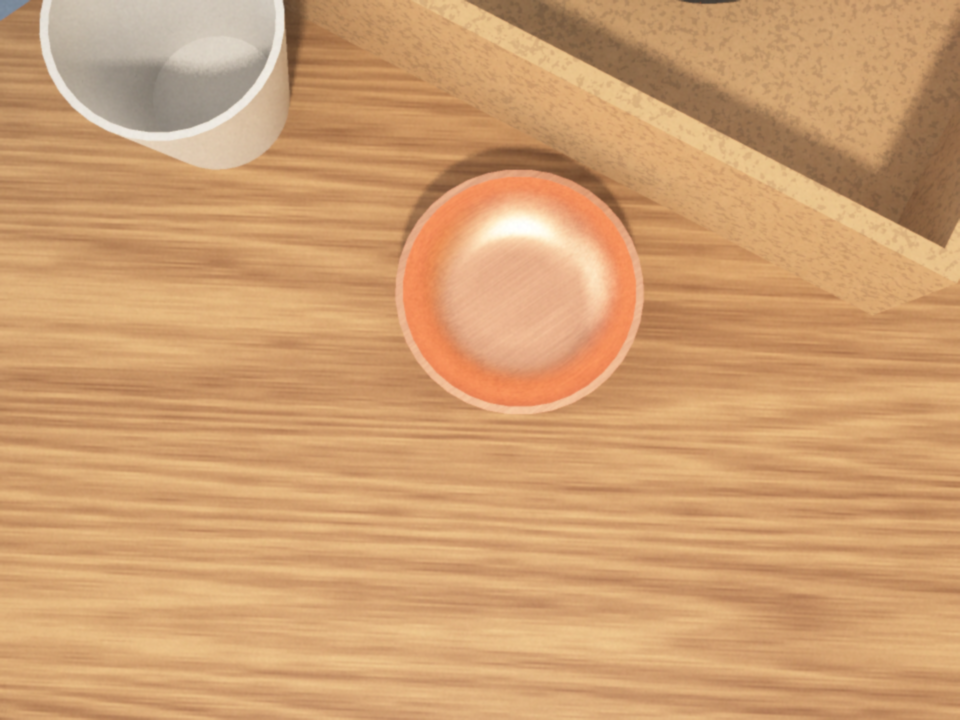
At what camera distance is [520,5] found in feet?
1.411

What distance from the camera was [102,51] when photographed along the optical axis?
386 millimetres

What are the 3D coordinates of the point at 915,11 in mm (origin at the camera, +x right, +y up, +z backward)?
(193, 155, -429)

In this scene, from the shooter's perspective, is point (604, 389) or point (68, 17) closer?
point (68, 17)

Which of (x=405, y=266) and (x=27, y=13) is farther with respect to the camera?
(x=27, y=13)

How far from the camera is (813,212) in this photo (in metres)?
0.349

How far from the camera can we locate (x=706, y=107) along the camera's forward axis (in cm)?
42.5

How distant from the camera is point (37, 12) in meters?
0.433

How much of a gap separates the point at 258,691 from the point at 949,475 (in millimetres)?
305

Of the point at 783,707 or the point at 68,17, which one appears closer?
the point at 68,17

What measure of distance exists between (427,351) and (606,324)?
7.6 cm

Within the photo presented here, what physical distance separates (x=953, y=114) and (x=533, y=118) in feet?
0.608

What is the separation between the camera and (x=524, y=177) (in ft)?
1.307

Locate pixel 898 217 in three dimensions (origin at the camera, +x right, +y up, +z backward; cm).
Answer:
(18.2, 6.2, -41.9)

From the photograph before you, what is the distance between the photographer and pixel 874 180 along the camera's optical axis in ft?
1.381

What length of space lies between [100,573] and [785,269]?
32.0 centimetres

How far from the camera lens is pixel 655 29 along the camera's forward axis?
429mm

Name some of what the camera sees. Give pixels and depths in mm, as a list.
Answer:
- cup (174, 72): 426 mm
